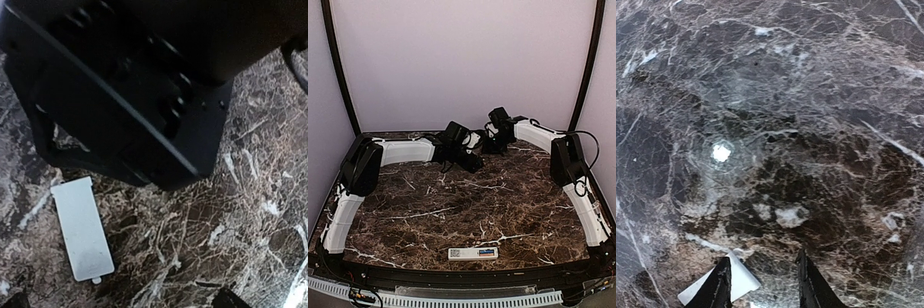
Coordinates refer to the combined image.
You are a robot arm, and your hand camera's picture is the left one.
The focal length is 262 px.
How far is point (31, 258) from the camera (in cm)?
14.9
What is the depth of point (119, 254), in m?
0.150
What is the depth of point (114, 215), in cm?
15.9
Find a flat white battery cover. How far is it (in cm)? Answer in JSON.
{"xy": [81, 228], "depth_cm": 15.5}
